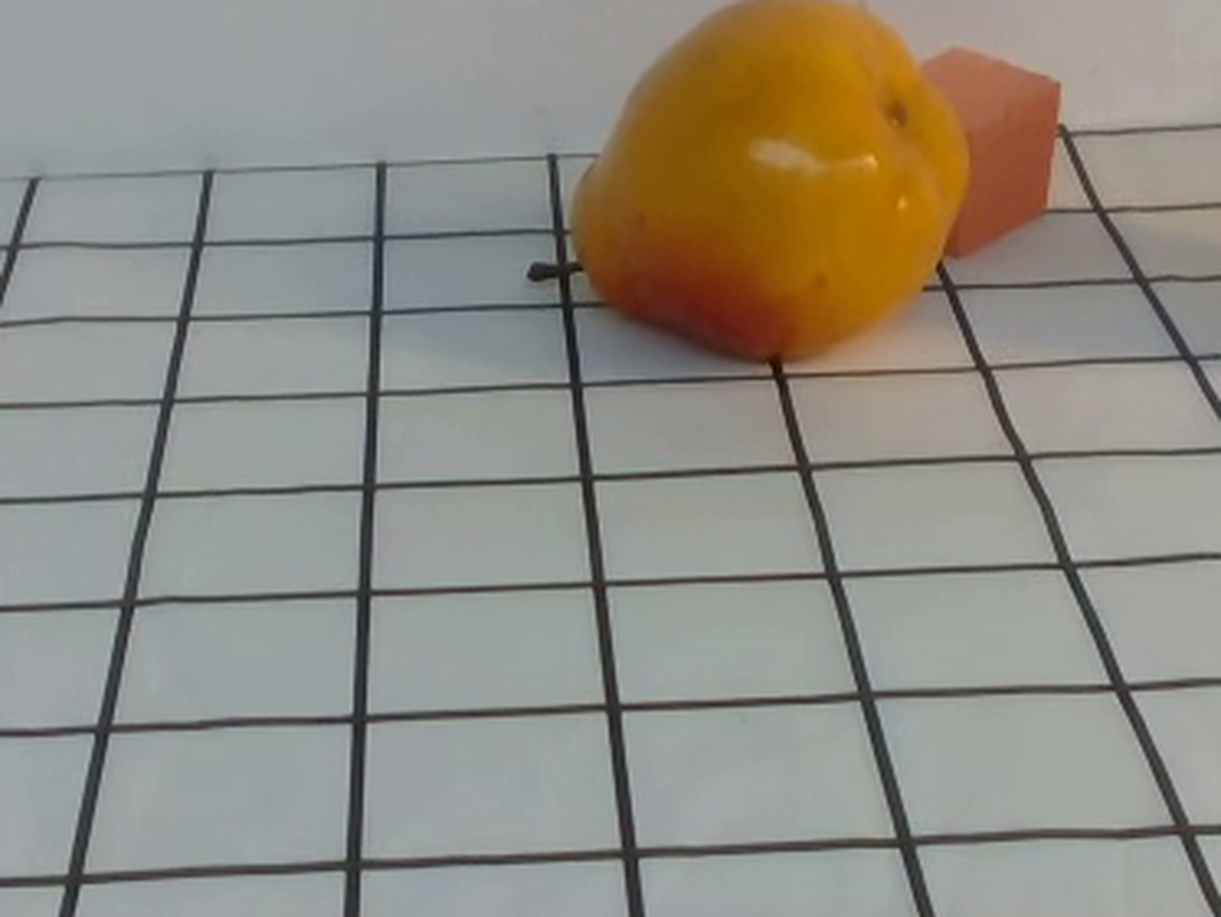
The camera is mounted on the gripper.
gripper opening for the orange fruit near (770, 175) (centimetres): 8.2
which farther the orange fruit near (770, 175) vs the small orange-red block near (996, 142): small orange-red block
